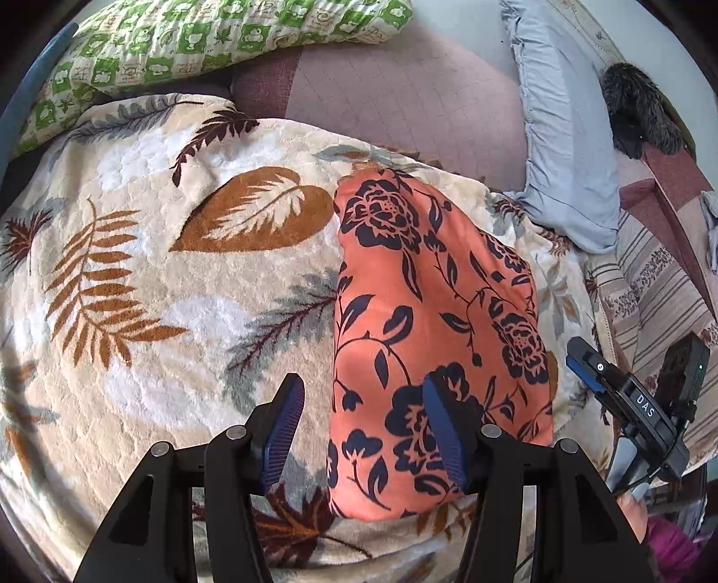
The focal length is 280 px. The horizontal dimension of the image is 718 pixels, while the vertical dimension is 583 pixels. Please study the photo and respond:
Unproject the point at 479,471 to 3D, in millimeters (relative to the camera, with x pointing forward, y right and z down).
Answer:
(64, 34, 48)

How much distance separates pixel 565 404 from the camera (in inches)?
11.73

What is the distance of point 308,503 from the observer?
171 millimetres

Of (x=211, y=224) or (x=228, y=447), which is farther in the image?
(x=211, y=224)

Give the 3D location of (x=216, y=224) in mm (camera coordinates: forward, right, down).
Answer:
(214, -126, -69)

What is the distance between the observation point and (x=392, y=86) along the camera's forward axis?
31.6cm

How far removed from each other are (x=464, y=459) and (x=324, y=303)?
0.19m

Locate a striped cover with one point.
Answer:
(660, 287)

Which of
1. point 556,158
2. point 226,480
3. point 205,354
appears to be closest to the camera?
point 226,480

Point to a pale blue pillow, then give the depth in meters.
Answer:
(565,134), 0.280 meters

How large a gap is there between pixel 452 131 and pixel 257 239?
13.72 inches

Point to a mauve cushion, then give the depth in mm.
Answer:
[404,103], 333 mm

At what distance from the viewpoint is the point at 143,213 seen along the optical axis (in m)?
0.18

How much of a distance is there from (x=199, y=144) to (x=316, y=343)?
9.66 inches

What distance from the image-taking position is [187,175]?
0.21m

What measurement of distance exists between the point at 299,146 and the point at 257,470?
32.9 centimetres

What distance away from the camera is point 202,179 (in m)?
0.22

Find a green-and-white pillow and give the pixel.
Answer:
[202,40]

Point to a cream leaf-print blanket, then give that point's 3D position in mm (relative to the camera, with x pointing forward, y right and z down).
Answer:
[188, 314], at (187, -133, 8)

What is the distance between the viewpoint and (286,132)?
29.0 cm

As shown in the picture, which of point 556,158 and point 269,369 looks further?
point 556,158

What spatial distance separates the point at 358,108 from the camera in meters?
0.34
